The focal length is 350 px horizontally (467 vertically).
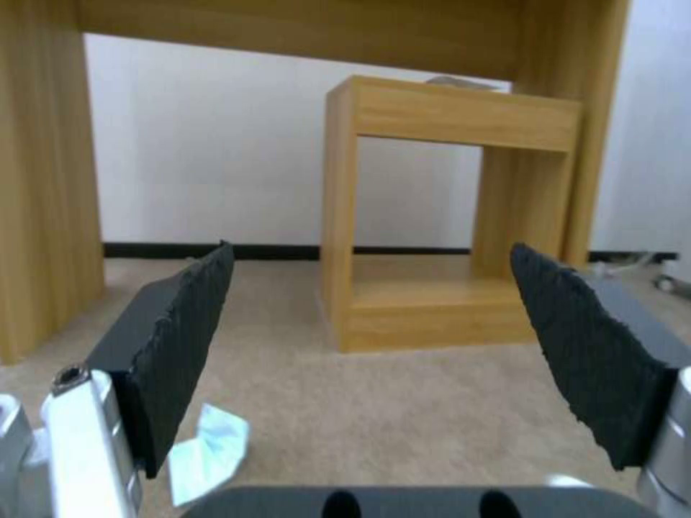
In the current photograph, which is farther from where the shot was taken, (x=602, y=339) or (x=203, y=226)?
(x=203, y=226)

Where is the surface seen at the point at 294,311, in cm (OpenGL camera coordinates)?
(-14.8, -11.3, -103.2)

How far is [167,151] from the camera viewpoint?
131.1 centimetres

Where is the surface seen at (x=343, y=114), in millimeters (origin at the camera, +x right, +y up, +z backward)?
(-3, 250, -805)

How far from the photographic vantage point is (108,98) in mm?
1250

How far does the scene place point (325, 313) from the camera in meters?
1.024

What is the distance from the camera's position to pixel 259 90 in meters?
1.338

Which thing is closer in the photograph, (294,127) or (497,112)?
(497,112)

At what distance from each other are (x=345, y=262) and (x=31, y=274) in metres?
0.693

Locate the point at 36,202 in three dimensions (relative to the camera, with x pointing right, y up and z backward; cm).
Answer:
(-69.4, 9.8, -79.0)

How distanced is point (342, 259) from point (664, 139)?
1.826 m

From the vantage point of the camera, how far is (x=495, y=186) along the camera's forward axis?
1.143 meters

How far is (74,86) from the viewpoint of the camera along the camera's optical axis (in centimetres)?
93.3

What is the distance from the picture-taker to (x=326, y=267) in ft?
3.288

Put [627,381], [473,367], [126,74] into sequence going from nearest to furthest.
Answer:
[627,381] → [473,367] → [126,74]

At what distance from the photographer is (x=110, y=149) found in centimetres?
127.6

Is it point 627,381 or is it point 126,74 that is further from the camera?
point 126,74

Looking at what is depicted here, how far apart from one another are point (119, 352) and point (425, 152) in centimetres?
150.4

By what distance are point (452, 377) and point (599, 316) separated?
2.384 ft

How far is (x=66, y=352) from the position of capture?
0.799 m

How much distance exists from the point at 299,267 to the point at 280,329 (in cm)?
45.7

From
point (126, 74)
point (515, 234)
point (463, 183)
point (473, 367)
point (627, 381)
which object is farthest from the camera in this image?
point (463, 183)
